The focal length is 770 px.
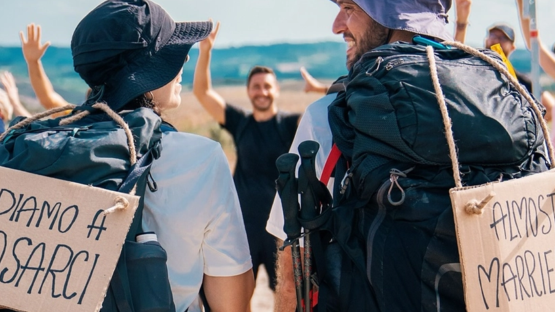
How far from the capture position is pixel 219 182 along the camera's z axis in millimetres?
2280

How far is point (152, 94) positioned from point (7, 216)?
2.00 ft

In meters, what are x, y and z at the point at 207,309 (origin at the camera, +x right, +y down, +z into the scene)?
(-0.23, 0.50, 2.46)

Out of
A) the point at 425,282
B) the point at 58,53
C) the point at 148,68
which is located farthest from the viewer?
the point at 58,53

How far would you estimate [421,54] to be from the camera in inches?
86.7

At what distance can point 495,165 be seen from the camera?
6.87 feet

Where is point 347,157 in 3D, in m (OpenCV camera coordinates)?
(0.20, 0.00, 2.16)

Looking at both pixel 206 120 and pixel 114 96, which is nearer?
pixel 114 96

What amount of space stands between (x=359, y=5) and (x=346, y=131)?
1.73 feet

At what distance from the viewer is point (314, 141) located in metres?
2.20

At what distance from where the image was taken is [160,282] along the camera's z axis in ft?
6.86

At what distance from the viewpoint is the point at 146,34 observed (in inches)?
92.4

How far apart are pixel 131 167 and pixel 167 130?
246 millimetres

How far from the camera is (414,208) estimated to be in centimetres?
200

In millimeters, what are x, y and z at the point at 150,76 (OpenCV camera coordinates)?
(-391, -247, 2348)

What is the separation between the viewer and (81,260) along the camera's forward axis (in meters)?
2.04

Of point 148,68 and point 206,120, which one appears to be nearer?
point 148,68

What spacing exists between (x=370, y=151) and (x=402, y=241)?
0.83ft

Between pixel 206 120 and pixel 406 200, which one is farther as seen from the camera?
pixel 206 120

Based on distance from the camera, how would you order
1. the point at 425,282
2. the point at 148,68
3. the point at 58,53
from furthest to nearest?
the point at 58,53 > the point at 148,68 > the point at 425,282

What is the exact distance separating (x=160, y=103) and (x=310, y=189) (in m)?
0.61

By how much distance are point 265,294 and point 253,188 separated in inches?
140

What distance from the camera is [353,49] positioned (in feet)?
8.73
